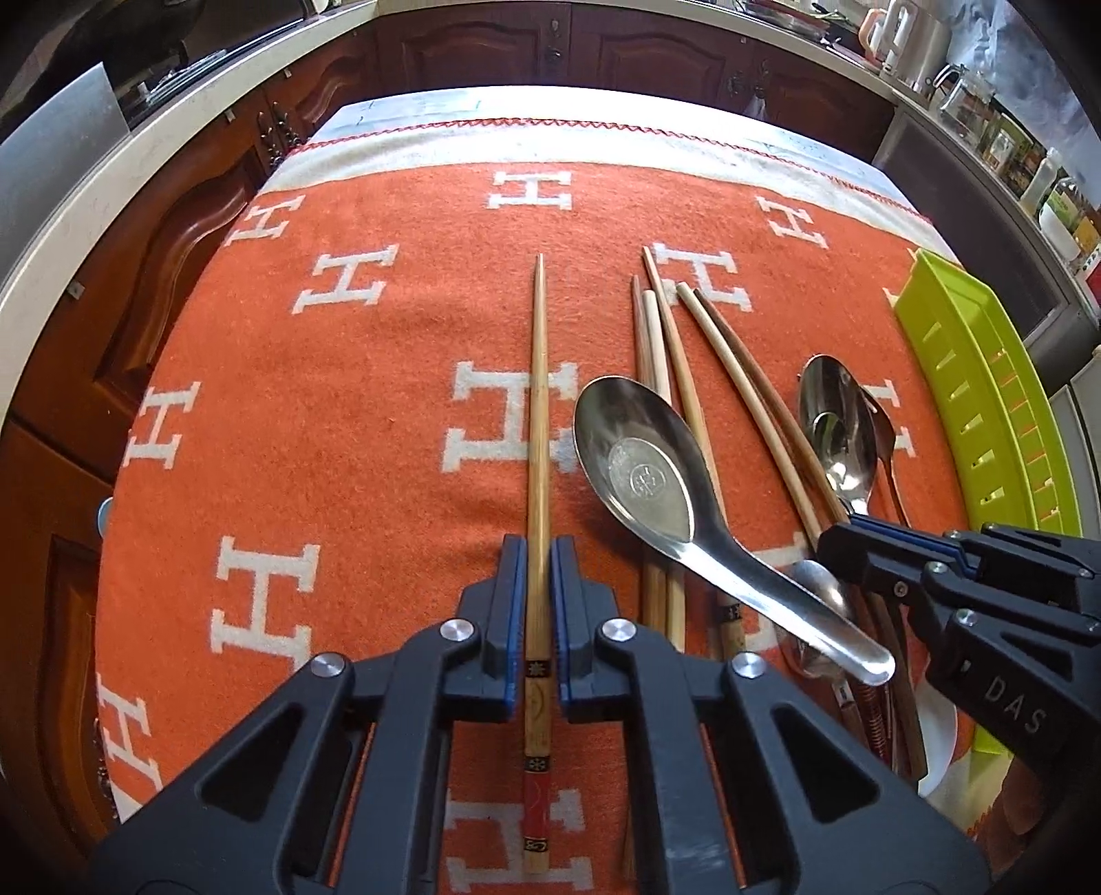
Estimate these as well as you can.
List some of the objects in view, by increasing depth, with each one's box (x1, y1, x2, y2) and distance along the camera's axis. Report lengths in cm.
1. silver spoon: [778, 560, 867, 746]; 10.9 cm
2. silver spoon: [574, 377, 895, 686]; 13.3 cm
3. silver spoon: [862, 388, 911, 527]; 13.6 cm
4. silver spoon: [798, 355, 877, 515]; 13.9 cm

